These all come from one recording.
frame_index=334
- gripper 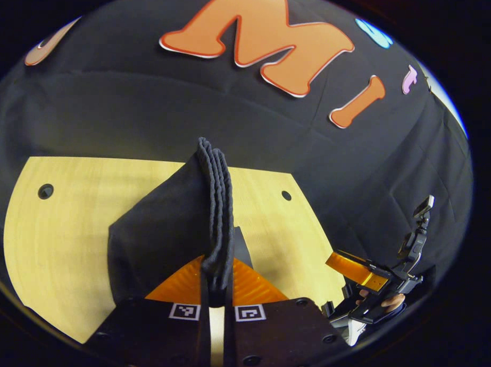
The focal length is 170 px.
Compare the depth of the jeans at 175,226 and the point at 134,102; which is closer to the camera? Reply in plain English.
It looks like the jeans at 175,226 is nearer.
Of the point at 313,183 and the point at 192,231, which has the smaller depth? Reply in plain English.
The point at 192,231 is in front.
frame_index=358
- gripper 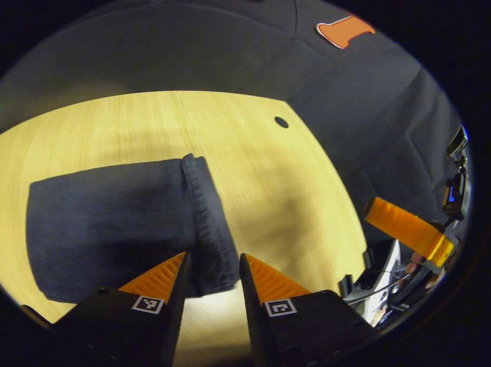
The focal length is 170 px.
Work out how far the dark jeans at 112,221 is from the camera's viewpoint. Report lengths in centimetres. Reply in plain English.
About 14.8 cm from the camera.
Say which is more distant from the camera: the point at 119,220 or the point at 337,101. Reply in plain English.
The more distant is the point at 337,101.
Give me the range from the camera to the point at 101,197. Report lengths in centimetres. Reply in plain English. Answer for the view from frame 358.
It's about 15.3 cm away.
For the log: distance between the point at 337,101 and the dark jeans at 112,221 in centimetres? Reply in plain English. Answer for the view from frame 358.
Straight line: 80.9 cm.
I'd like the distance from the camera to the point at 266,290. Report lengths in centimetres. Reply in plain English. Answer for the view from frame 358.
8.0 cm.
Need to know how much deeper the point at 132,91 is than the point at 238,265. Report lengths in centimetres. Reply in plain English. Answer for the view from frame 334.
Looks like 14.9 cm.
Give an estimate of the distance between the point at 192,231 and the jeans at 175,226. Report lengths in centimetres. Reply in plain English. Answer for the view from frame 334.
About 3.0 cm apart.
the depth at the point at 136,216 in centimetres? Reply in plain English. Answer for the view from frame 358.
Roughly 16.9 cm from the viewpoint.
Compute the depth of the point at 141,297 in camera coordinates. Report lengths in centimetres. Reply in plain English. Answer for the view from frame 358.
I'd estimate 5.2 cm.
